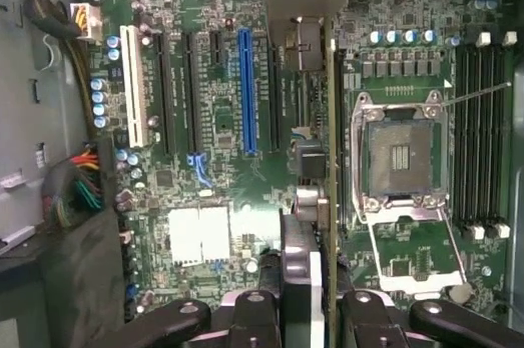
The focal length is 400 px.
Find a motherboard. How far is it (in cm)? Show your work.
Position in the image: (205, 109)
Edges: (98, 129), (509, 121)
Apparent size = sqrt((509 - 98)^2 + (129 - 121)^2) = 411 px
Real size ≈ 31.6 cm
Distance = focal length * real size / apparent size = 400 * 31.6 / 411 = 30.8 cm
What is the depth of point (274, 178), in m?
0.30
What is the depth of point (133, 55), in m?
0.28
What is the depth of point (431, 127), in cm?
30.3
